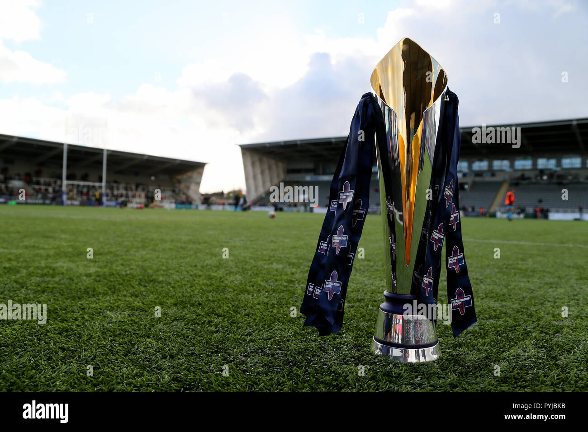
lens-to-surface at column 425, row 262 distance:
0.932 meters
the silver trophy base at column 404, row 332 observed depth:
0.920 meters
distance between the gold trophy top at column 409, row 105 and the silver trophy base at column 404, row 332:
0.455 meters
measured distance the surface at column 402, row 293 to the trophy at column 406, row 195:
0.199 meters
range to the trophy at column 406, row 195:
0.930 meters
viewer distance to the gold trophy top at column 409, row 105:
0.919 meters
